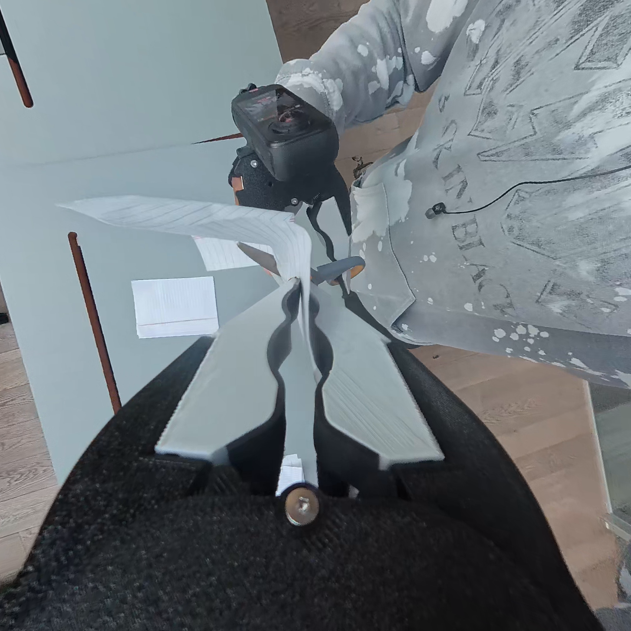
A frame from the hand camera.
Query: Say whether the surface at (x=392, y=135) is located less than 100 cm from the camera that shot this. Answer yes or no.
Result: No
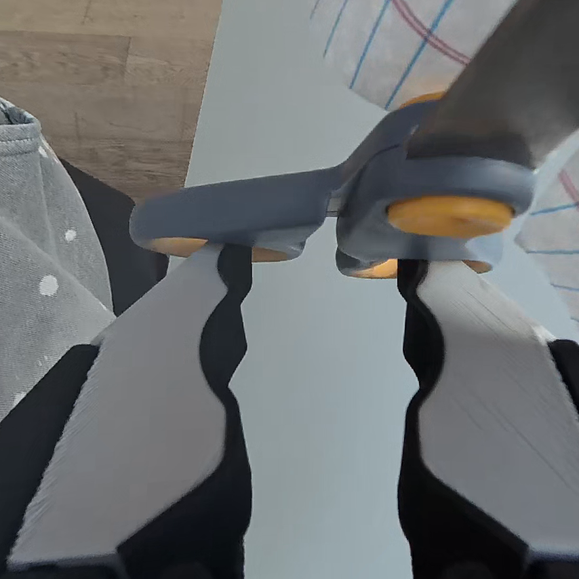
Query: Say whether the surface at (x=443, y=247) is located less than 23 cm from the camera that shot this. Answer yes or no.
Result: Yes
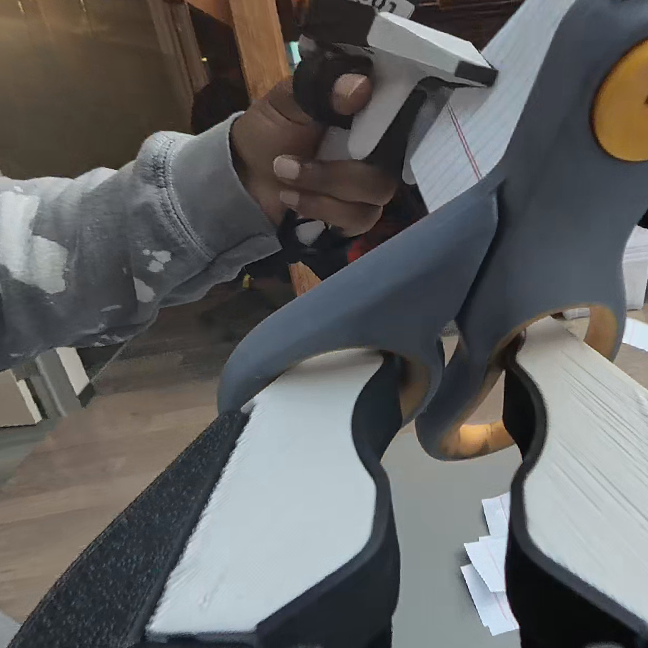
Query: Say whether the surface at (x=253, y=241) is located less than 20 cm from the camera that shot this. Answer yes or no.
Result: No
